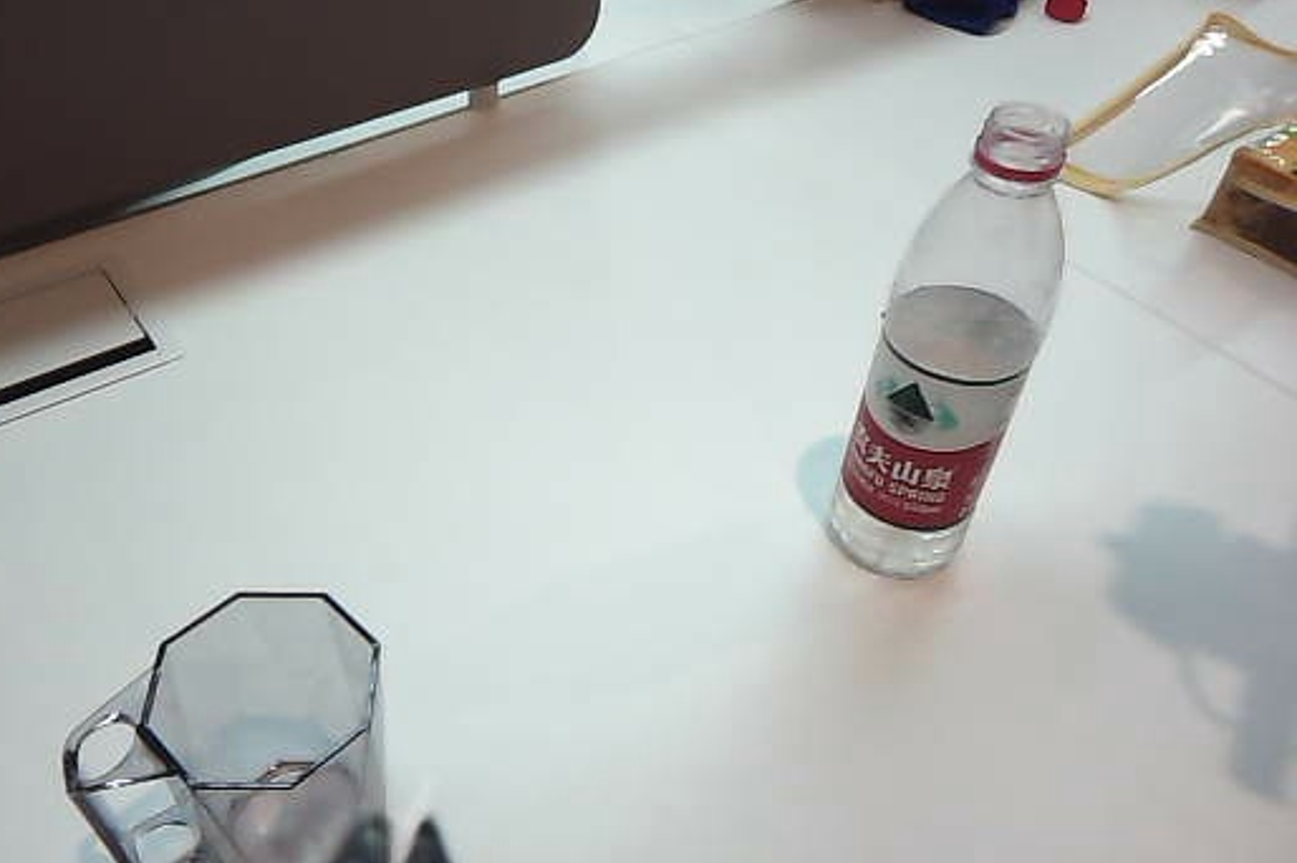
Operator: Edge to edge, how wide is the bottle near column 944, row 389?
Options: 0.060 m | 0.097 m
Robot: 0.060 m
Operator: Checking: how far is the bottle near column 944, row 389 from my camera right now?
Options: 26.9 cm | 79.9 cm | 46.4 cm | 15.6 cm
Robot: 46.4 cm
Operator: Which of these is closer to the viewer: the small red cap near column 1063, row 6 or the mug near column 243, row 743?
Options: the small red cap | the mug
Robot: the mug
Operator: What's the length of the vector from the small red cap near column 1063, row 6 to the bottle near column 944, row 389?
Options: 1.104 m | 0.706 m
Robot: 0.706 m
